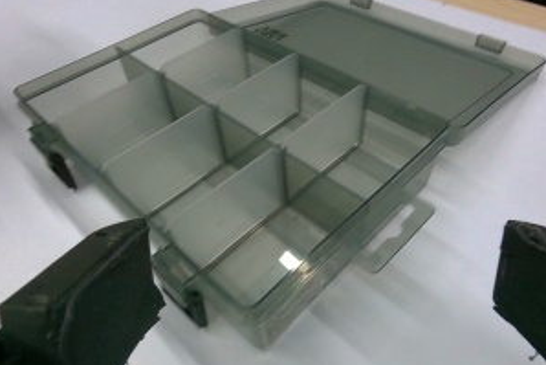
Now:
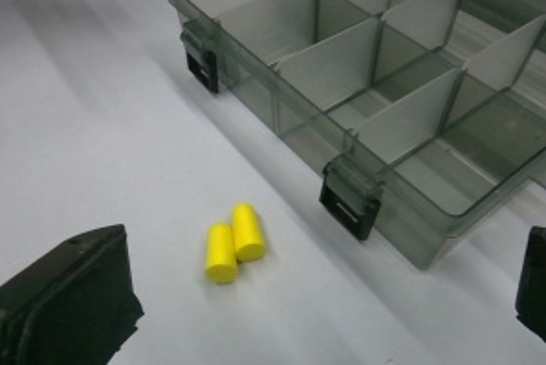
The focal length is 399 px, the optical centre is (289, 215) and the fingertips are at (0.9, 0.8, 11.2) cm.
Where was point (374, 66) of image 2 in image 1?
[223, 145]
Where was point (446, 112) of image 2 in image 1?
[283, 184]
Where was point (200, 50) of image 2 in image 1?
[46, 152]
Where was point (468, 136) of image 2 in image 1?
[317, 201]
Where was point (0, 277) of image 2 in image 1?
out of view
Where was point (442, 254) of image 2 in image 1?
[275, 332]
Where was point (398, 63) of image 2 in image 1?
[244, 141]
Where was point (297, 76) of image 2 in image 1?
[130, 171]
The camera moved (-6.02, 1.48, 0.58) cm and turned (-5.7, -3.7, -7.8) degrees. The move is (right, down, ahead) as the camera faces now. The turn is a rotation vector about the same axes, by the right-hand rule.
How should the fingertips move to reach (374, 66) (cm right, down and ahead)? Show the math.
Match in image 1: (223, 145)
Lens distortion: small
Corrected for the turn = (223, 145) rotated by (5.7, 3.7, 7.8) degrees = (261, 97)
Shift in x = 261 - 374 = -113 px
Pixels from centre = 261 - 289 = -28 px
Depth = (focal length * move right - pixels from centre * move ahead) / shift = (399 * (-6.02) - (-28) * 0.58) / (-113) = (-2401.98 - (-16.24)) / (-113) = -2385.74 / (-113) = 21.1 cm
Right of the camera = (x - centre x) * depth / focal length = (374 - 289) * 21.1 / 399 = 4.5 cm
Down from the camera = (y - centre y) * depth / focal length = (66 - 215) * 21.1 / 399 = -7.9 cm
From the fingertips = (right, down, depth) - fingertips = (4.5, -7.9, 21.1) - (0.9, 0.8, 11.2) = (3.6, -8.7, 9.9) cm
Between the fingers? no
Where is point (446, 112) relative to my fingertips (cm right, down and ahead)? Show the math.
Match in image 1: (283, 184)
Lens distortion: small
Corrected for the turn = (283, 184) rotated by (5.7, 3.7, 7.8) degrees = (316, 145)
Shift in x = 316 - 446 = -130 px
Pixels from centre = 316 - 289 = 27 px
Depth = (focal length * move right - pixels from centre * move ahead) / shift = (399 * (-6.02) - 27 * 0.58) / (-130) = (-2401.98 - 15.66) / (-130) = -2417.64 / (-130) = 18.6 cm
Right of the camera = (x - centre x) * depth / focal length = (446 - 289) * 18.6 / 399 = 7.3 cm
Down from the camera = (y - centre y) * depth / focal length = (112 - 215) * 18.6 / 399 = -4.8 cm
From the fingertips = (right, down, depth) - fingertips = (7.3, -4.8, 18.6) - (0.9, 0.8, 11.2) = (6.4, -5.6, 7.4) cm
Between the fingers? no
